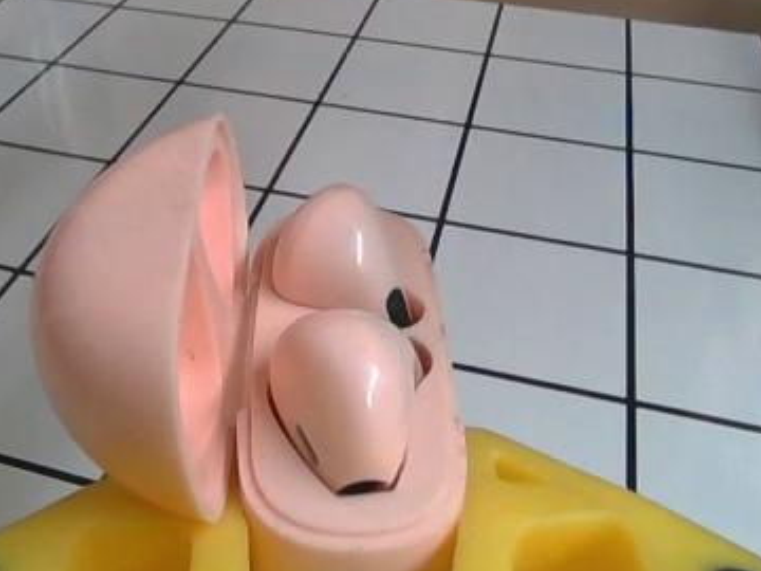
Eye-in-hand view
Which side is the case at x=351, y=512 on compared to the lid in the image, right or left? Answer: right
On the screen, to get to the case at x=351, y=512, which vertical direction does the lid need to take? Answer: down
